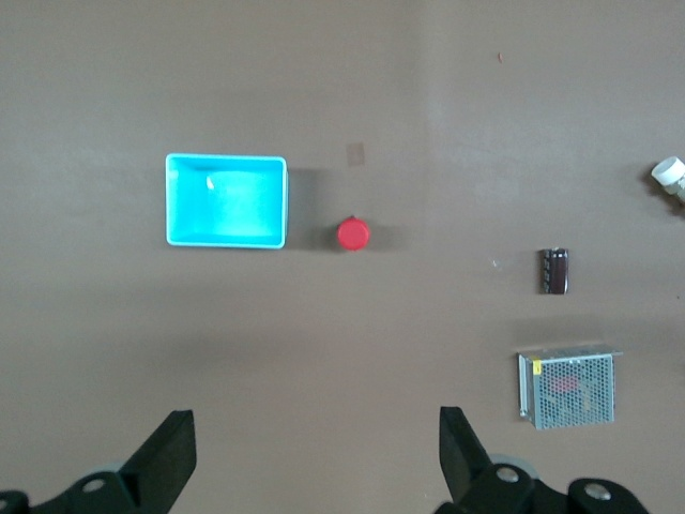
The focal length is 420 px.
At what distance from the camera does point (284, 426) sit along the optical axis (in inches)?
23.76

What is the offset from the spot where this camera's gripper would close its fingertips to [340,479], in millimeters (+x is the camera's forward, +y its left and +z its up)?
(449, -3, -261)

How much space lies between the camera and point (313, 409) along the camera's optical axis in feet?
1.971

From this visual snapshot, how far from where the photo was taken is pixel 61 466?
1.995ft

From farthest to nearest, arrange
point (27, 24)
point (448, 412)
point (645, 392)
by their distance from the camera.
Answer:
point (645, 392), point (27, 24), point (448, 412)

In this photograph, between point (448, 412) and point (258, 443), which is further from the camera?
point (258, 443)

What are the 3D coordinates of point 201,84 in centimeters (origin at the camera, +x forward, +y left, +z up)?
(55.1, 19.3, 23.7)

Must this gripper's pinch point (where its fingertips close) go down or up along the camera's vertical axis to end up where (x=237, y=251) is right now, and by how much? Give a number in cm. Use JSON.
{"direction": "up", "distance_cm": 7.7}

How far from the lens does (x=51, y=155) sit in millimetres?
560

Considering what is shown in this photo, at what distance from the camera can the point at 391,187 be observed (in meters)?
0.568

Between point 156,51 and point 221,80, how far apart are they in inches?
3.63

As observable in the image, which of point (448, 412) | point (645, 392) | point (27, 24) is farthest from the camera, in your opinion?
point (645, 392)

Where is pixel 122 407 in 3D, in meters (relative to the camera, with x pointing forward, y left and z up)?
(0.599, 0.325, -0.212)

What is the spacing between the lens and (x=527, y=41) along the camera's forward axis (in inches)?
21.57

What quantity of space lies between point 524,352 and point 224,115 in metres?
0.535

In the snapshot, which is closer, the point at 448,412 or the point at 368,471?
the point at 448,412

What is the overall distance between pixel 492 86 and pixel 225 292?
462 mm

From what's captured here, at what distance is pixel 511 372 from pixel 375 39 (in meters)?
0.499

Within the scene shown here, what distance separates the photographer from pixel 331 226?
57.3cm

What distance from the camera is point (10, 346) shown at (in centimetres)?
58.8

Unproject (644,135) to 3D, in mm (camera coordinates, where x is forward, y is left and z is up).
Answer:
(562, -409, 172)

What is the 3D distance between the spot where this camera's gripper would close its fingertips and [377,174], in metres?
0.444

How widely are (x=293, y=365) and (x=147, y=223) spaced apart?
285 mm

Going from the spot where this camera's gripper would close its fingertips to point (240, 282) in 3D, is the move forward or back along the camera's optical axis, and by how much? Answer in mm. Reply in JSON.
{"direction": "forward", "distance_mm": 416}

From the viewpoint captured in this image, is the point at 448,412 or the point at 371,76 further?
the point at 371,76

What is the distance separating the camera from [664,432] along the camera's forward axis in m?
0.608

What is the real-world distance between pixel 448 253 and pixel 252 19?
0.409 metres
